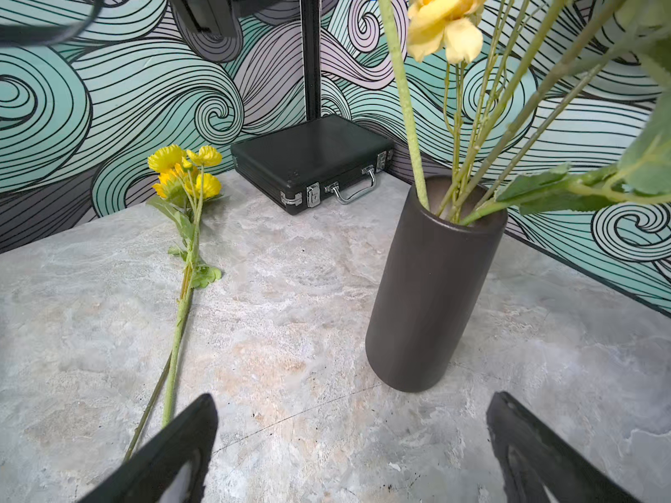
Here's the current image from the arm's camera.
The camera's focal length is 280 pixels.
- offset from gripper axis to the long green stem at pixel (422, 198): Right 2.2 in, up 0.9 in
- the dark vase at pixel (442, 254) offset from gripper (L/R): Right 2.7 in
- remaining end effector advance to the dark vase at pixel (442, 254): 4.9 in
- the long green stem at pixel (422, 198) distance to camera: 8.5 in
